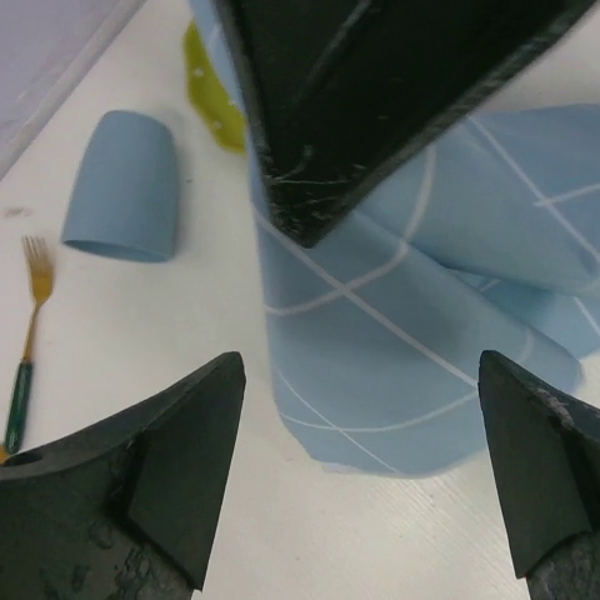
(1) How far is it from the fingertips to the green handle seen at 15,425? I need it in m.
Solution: 0.423 meters
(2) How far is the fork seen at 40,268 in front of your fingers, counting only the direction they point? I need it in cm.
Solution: 22.1 centimeters
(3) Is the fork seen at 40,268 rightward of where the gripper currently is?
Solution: No
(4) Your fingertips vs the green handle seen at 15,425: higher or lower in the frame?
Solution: Higher
